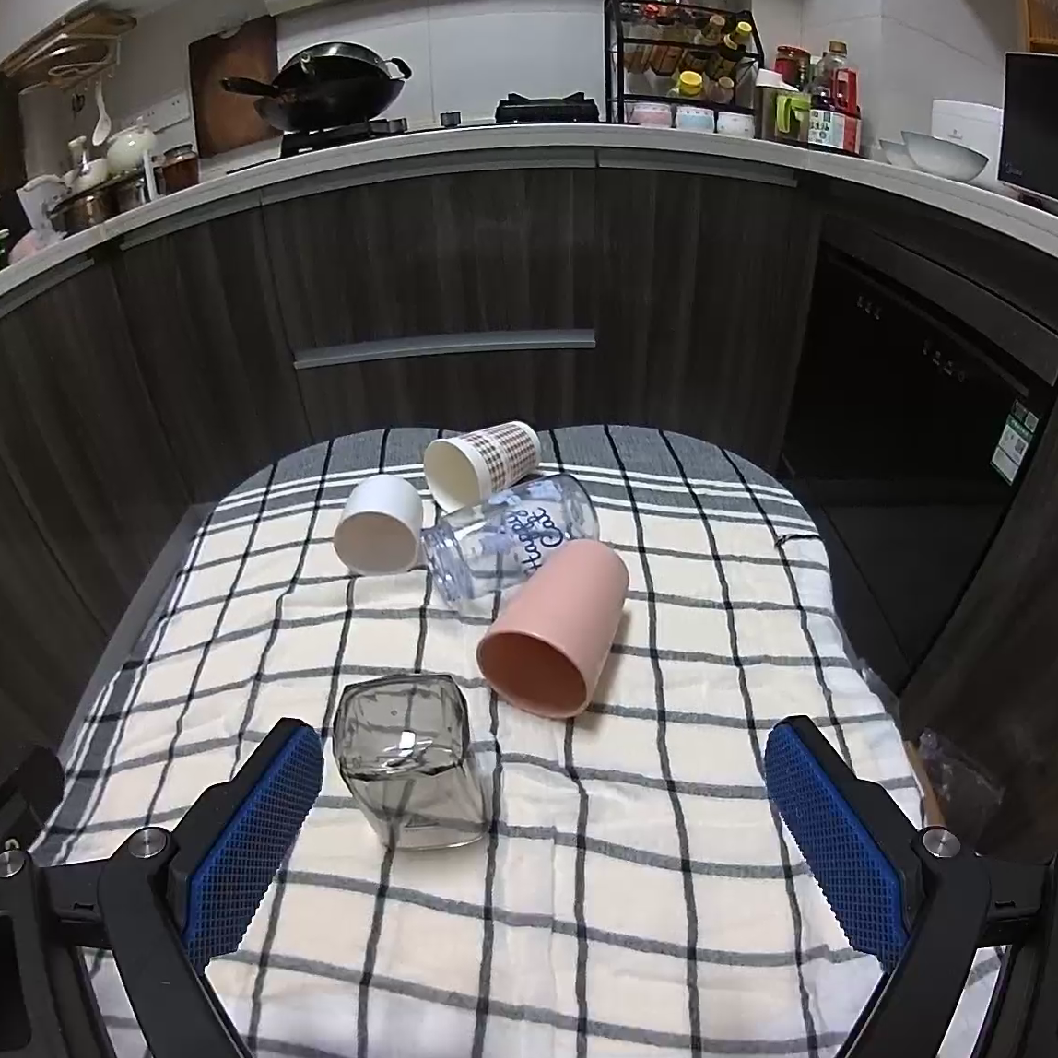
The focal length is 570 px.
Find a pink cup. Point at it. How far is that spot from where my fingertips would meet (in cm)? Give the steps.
Where the fingertips would meet: pixel (548, 719), depth: about 12.9 cm
Pink cup: pixel (532, 661), depth: about 36.6 cm
Ahead = object depth - fingertip depth = 36.6 - 12.9 = 23.7 cm
Right of the fingertips: about -0.9 cm
Down from the fingertips: about 2.7 cm
Straight-line distance = sqrt(ahead^2 + right^2 + down^2) = sqrt(23.7^2 + (-0.9)^2 + 2.7^2) = 23.9 cm
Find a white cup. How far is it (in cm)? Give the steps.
Location: (378, 535)
Opposite edges: (372, 574), (386, 474)
Size in pixels = sqrt((386 - 372)^2 + (574 - 474)^2) = 101 px
Physical size: about 8.0 cm
Depth = focal length * physical size / size in pixels = 570 * 8.0 / 101 = 45.1 cm
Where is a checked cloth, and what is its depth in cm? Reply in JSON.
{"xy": [639, 952], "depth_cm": 23.5}
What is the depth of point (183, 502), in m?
1.17
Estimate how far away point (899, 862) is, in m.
0.06
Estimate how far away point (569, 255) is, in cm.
88.4
